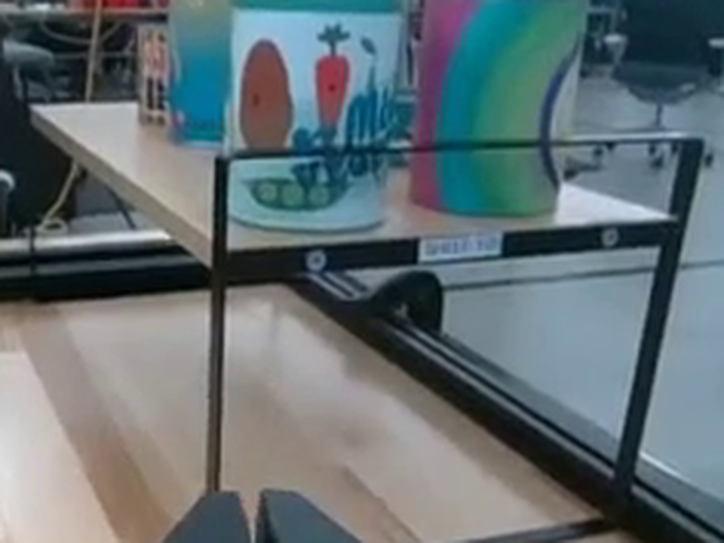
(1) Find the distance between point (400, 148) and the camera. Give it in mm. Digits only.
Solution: 377
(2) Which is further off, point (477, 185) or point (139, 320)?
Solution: point (139, 320)
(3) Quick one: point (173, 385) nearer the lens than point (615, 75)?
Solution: Yes.
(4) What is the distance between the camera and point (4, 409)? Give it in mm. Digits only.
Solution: 543
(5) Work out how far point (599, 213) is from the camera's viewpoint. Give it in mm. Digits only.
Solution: 439
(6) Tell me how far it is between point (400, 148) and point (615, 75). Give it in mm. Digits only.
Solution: 4339
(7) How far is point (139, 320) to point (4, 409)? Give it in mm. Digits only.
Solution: 174
